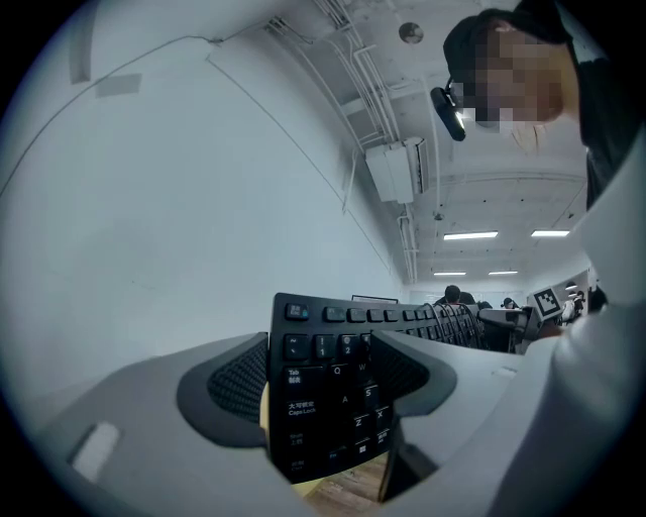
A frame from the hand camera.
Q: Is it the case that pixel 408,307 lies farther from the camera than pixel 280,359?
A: Yep.
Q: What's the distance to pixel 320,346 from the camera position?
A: Approx. 8.7 cm.
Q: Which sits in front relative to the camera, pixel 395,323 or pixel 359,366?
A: Pixel 359,366.
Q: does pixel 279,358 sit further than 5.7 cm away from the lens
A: Yep.
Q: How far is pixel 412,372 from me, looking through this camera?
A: Approx. 5.1 cm.
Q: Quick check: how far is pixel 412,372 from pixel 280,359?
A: Approx. 7.0 cm.
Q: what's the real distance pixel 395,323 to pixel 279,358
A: Approx. 9.0 cm.
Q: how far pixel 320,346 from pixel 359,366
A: Approx. 3.2 cm.
